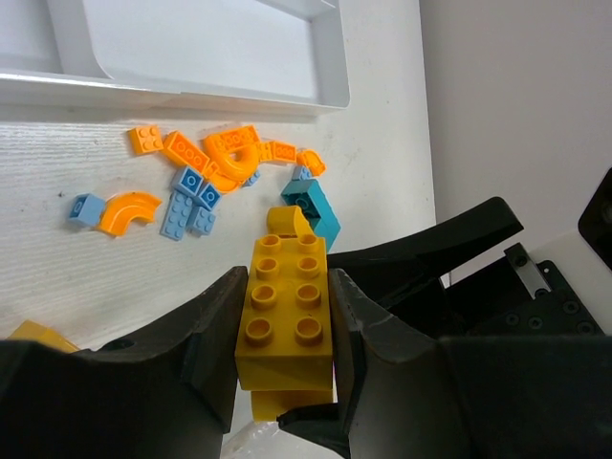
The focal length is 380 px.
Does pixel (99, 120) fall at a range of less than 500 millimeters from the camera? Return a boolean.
True
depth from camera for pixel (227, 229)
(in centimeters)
About 30.3 centimeters
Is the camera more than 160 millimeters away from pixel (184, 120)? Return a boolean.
True
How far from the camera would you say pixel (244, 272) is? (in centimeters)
About 14.0 centimeters
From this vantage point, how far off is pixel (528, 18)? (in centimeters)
About 60.8 centimeters
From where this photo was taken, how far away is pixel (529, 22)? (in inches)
About 24.0 inches
